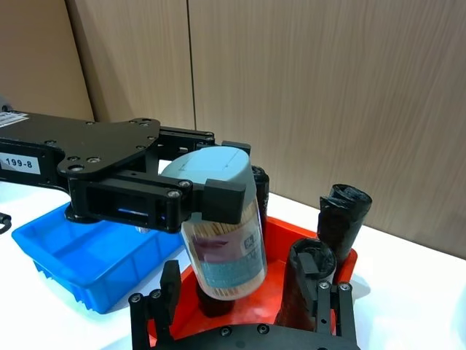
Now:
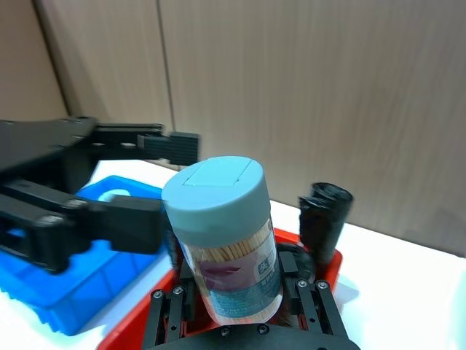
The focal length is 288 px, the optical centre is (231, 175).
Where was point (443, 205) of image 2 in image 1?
[455, 211]
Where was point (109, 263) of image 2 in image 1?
[138, 250]
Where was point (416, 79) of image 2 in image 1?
[437, 90]
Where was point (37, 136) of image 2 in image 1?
[119, 138]
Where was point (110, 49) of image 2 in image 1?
[136, 45]
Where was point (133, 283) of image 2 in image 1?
[157, 269]
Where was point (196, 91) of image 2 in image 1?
[219, 90]
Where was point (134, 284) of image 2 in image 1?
[158, 271]
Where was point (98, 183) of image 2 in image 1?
hidden
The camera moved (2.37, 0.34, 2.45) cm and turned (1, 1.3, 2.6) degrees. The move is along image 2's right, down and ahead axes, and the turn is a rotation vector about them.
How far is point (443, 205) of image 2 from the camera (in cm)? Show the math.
Match in image 1: (455, 211)
Lens distortion: small
Corrected for the turn = (455, 211) rotated by (-1, -1.3, -2.6) degrees = (447, 206)
Parallax in x = 447 - 443 = 4 px, too small to triangulate
Estimated depth ≈ 42.5 cm
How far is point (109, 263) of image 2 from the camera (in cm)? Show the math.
Match in image 1: (138, 250)
Lens distortion: small
Corrected for the turn = (138, 250) rotated by (-1, -1.3, -2.6) degrees = (134, 260)
Parallax in x = 134 - 109 = 25 px
Pixels from centre = 134 - 231 = -97 px
Depth = (focal length · move right - pixels from centre · move ahead) / parallax = (288 · 2.37 - (-97) · 2.45) / 25 = (682.56 - (-237.65)) / 25 = 920.21 / 25 = 36.8 cm
